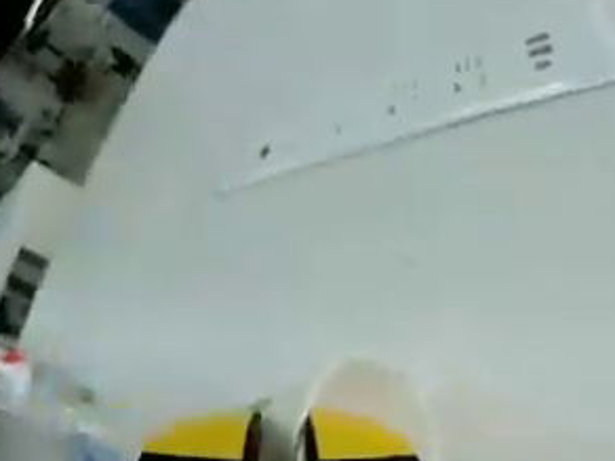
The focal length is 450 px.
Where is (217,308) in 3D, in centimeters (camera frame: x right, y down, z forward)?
(-5.8, 5.1, 28.6)

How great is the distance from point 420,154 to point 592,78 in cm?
10.1

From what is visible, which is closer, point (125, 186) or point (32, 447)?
point (32, 447)

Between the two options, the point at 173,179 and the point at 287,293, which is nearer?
the point at 287,293

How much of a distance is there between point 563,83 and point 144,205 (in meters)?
0.418

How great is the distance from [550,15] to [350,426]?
23.5cm

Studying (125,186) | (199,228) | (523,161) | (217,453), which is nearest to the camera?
(217,453)

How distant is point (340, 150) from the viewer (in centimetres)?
27.8

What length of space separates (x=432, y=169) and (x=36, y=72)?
563.9 centimetres

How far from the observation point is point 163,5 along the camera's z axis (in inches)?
121.94

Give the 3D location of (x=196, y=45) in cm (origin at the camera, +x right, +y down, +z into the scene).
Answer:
(-17.3, -29.7, 65.6)

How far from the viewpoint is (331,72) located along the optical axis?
0.331 meters

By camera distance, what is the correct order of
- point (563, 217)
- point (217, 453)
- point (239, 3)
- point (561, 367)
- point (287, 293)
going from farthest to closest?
1. point (239, 3)
2. point (287, 293)
3. point (563, 217)
4. point (561, 367)
5. point (217, 453)

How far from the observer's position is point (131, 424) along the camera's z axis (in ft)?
0.946

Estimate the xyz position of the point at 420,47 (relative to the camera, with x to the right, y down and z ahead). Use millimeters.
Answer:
(76, -120, 272)

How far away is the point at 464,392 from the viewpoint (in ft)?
0.513

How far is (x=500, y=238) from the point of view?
0.177 meters

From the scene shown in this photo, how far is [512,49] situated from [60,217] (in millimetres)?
2069

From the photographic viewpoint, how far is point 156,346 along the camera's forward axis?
0.316 metres

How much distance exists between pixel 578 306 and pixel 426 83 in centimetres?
16.3

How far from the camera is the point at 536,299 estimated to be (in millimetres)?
154

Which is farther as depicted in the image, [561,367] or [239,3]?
[239,3]

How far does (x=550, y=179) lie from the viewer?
171 millimetres
